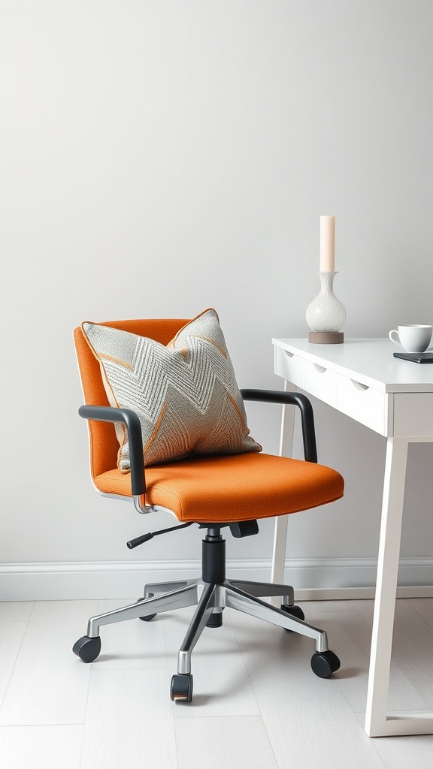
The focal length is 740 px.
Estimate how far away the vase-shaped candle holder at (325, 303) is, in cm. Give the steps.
Opposite edges: (326, 272), (326, 345)
Physical size: about 21.6 cm
Size in pixels = 345 - 272 = 73 px
Depth = focal length * physical size / size in pixels = 740 * 21.6 / 73 = 219.0 cm
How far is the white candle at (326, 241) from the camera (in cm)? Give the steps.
Opposite edges: (327, 215), (326, 273)
Physical size: about 17.1 cm
Size in pixels = sqrt((327 - 326)^2 + (273 - 215)^2) = 58 px
Depth = focal length * physical size / size in pixels = 740 * 17.1 / 58 = 218.2 cm
